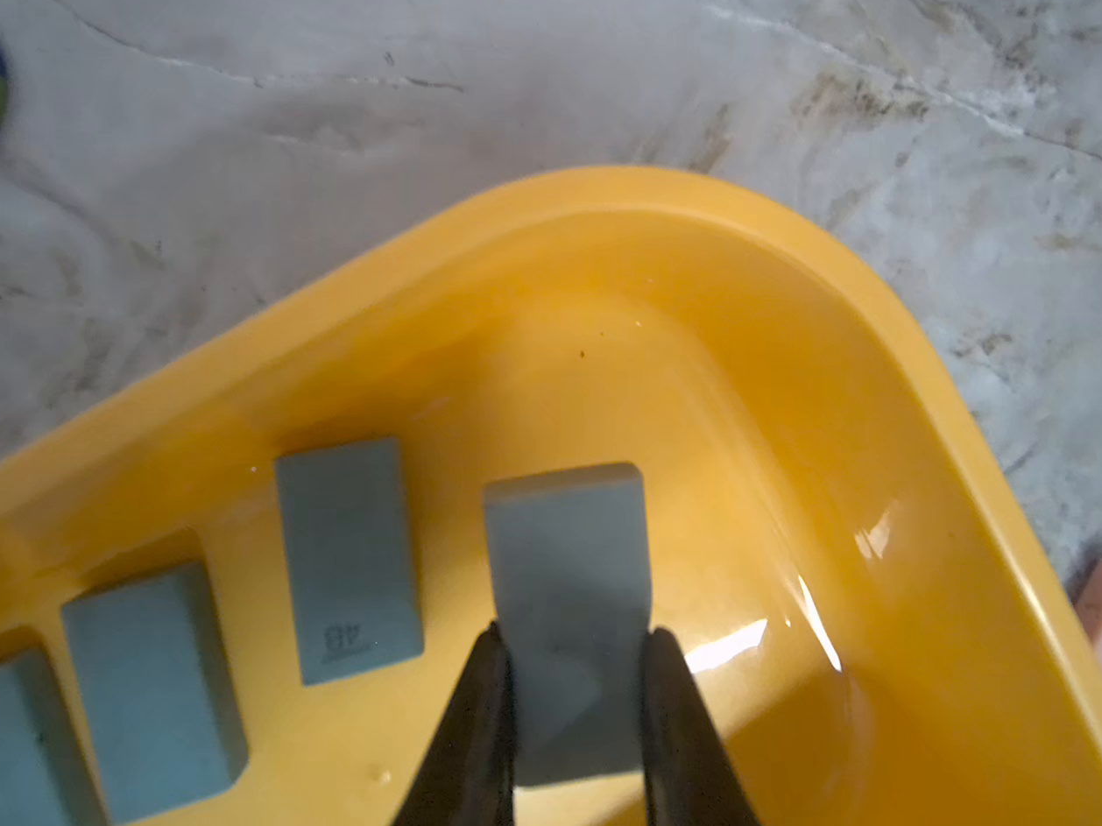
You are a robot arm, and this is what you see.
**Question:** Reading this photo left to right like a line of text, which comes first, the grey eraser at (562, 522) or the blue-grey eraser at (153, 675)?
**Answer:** The blue-grey eraser

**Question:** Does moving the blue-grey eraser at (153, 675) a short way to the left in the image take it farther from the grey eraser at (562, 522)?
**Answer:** Yes

